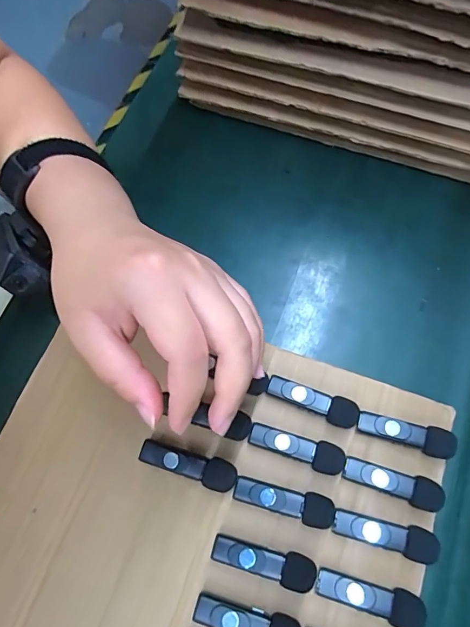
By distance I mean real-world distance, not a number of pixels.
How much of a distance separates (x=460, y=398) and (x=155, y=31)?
1547mm

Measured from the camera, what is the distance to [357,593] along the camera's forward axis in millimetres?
235

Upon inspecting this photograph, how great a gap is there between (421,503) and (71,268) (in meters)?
0.251

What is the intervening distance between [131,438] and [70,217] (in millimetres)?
149

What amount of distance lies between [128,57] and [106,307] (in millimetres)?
1467

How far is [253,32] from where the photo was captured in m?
0.319

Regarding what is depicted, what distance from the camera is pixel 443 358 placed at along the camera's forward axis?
0.977 feet

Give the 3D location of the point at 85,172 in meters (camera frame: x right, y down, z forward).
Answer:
(-0.092, -0.088, 0.263)

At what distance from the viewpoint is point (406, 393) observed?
0.289m

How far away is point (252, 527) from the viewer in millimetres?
266

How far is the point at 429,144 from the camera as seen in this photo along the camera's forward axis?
1.069 feet

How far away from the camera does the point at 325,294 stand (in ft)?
1.066

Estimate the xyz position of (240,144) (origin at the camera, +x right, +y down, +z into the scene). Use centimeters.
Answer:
(0.6, -16.4, 39.7)

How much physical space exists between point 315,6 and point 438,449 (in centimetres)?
31.7

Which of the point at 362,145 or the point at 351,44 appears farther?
the point at 362,145

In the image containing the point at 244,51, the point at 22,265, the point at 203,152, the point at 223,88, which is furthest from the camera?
the point at 203,152

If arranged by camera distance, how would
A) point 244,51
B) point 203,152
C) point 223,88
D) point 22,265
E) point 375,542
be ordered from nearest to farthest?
point 375,542, point 22,265, point 244,51, point 223,88, point 203,152

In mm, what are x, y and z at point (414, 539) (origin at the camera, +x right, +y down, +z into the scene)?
(112, 140, 244)

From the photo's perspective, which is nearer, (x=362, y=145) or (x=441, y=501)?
(x=441, y=501)

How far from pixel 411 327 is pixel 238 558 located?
0.665 ft

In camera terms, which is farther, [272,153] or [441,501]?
[272,153]

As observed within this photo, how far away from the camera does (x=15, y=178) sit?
0.876 ft

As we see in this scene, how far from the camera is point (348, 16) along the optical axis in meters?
0.280
